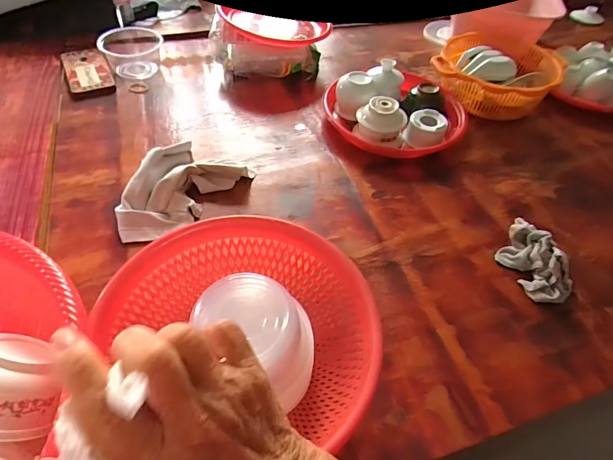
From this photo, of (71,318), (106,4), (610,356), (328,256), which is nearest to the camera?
(71,318)

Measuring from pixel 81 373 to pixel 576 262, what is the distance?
608 millimetres

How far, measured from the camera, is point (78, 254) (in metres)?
0.504

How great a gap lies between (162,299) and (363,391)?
9.24 inches

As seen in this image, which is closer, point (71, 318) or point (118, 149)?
point (71, 318)

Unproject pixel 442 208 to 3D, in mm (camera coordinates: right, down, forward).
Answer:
(202, -32, 590)

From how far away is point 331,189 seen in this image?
0.612m

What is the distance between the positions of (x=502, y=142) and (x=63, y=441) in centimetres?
74.0

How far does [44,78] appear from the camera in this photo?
0.755m

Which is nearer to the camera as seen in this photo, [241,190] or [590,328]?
[590,328]

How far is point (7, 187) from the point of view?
0.574 m

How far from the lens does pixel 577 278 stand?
21.30 inches

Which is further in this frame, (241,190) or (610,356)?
(241,190)

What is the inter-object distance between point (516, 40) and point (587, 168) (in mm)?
365

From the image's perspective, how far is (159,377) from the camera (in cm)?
18.1

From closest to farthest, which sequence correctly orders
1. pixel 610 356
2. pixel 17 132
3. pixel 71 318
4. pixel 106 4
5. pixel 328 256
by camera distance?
pixel 71 318 → pixel 328 256 → pixel 610 356 → pixel 17 132 → pixel 106 4

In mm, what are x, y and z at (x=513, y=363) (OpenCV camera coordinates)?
(235, 150, 452)

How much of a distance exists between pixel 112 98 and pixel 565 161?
30.84 inches

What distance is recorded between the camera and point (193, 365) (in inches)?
7.82

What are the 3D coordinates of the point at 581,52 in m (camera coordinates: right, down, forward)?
(0.587, -0.377, 0.850)

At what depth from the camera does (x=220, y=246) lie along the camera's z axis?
1.487ft

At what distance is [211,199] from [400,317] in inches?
12.44

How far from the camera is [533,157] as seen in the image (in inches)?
25.97
